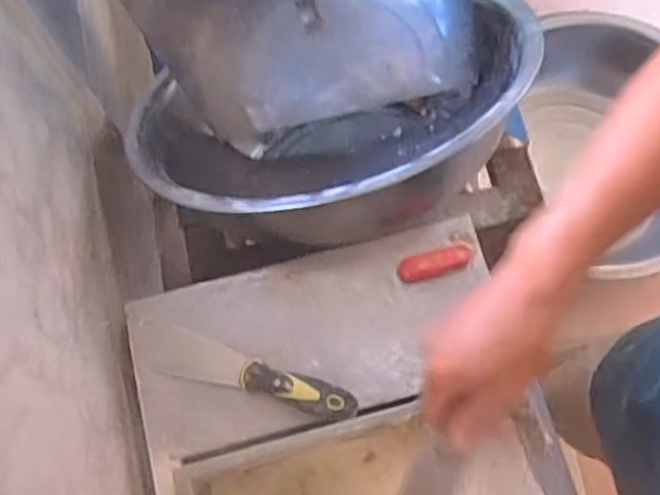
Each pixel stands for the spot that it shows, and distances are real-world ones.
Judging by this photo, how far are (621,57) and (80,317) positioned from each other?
1190 mm

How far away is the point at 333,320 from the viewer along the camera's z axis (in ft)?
2.185

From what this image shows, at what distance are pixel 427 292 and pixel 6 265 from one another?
1.230 ft

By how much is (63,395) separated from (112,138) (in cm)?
36.8

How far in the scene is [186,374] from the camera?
2.130 feet

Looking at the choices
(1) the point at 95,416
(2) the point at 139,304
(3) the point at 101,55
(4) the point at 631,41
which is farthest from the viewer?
(4) the point at 631,41

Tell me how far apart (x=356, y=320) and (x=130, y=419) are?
245mm

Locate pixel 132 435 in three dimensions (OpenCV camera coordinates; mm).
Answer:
(-194, 184, 672)

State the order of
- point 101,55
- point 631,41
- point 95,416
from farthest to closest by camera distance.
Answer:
1. point 631,41
2. point 101,55
3. point 95,416

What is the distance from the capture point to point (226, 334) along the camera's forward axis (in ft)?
2.168

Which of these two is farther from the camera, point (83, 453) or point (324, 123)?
point (324, 123)

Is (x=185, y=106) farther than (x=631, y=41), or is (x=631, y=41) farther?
(x=631, y=41)

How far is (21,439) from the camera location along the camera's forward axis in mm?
460

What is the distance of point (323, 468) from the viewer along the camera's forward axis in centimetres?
69.3

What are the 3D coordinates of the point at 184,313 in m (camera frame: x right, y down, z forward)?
(-0.142, 0.065, 0.669)

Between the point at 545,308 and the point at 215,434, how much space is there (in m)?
0.350

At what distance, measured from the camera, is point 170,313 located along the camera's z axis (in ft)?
2.195

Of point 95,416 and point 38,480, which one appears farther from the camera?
point 95,416

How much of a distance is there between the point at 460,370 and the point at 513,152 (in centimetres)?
55.4

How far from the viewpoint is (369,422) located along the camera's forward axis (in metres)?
0.603

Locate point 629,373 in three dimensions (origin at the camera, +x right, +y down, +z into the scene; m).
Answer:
(0.295, 0.123, 0.673)

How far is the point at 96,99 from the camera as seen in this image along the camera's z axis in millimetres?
798

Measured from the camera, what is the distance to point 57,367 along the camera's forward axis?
544mm
